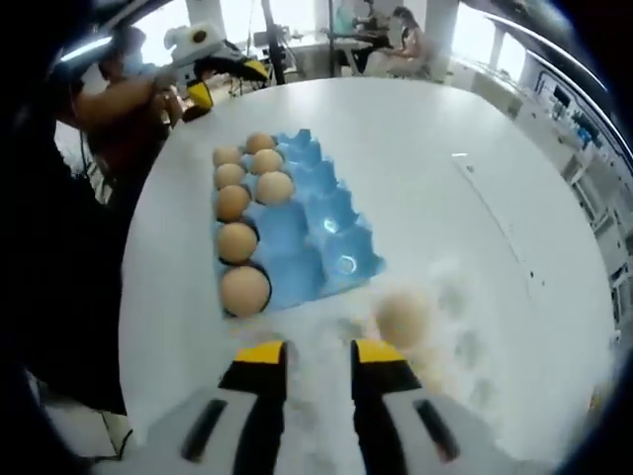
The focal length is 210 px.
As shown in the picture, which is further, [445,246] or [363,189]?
[363,189]

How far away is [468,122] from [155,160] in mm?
772

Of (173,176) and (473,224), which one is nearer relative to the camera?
(473,224)

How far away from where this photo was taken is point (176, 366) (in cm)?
14.7

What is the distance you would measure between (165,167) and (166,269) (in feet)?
0.831

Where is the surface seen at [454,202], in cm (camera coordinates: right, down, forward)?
(18.0, -5.5, 23.0)

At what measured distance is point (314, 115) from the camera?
35.0 centimetres

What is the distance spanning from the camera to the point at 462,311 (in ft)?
0.470

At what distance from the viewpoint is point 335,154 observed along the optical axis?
0.279 m

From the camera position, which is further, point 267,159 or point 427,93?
point 427,93

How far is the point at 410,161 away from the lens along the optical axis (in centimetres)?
26.9

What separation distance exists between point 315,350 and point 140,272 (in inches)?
9.81

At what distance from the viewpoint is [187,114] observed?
1.361ft

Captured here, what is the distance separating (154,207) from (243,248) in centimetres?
23.9

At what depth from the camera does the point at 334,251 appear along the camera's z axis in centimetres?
17.4

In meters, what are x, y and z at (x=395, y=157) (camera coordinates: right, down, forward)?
(0.112, -0.126, 0.273)

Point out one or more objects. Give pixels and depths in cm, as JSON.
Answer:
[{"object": "loose egg", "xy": [401, 317], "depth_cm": 12.8}]

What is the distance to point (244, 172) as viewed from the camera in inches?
8.65
